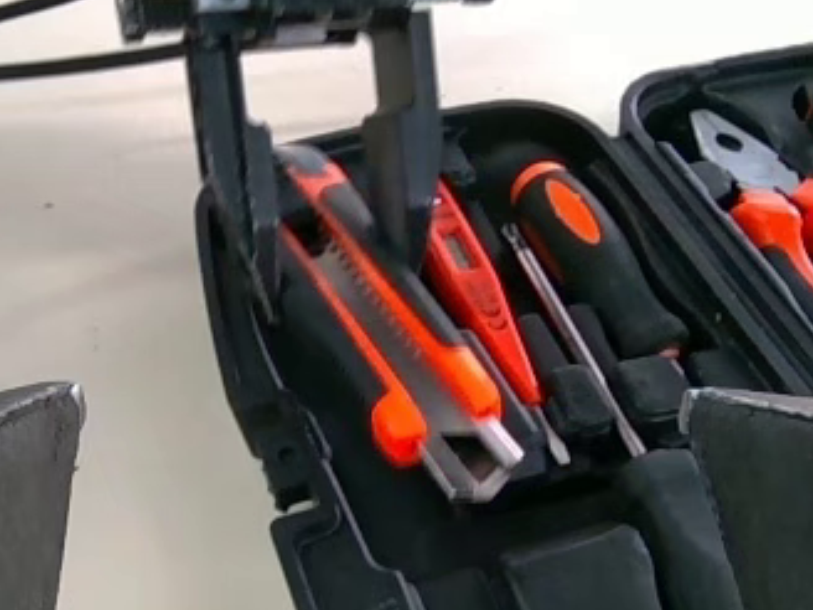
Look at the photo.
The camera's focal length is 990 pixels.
the screwdriver at (561,216) breadth:
22mm
